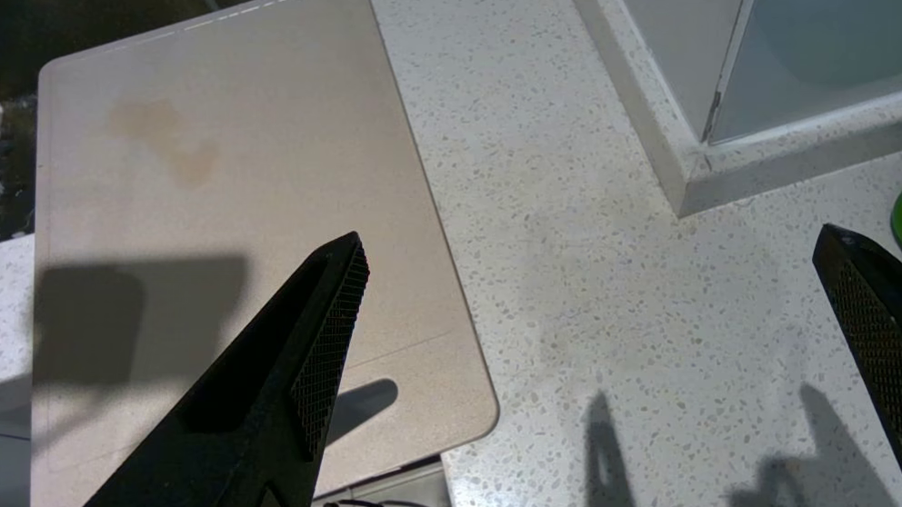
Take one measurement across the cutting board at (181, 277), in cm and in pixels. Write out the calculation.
True size: about 25.3 cm
Edges: (32, 322), (433, 203)
Size in the image = sqrt((433 - 32)^2 + (322 - 203)^2) = 418 px
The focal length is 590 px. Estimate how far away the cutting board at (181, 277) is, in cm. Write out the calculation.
Distance from the camera = focal length * true size / size in the image = 590 * 25.3 / 418 = 35.7 cm
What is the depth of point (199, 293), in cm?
35.5
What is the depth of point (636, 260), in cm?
34.8
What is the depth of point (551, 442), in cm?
30.5
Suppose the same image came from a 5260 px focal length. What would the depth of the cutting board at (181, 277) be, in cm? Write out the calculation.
Distance from the camera = focal length * true size / size in the image = 5260 * 25.3 / 418 = 318.4 cm
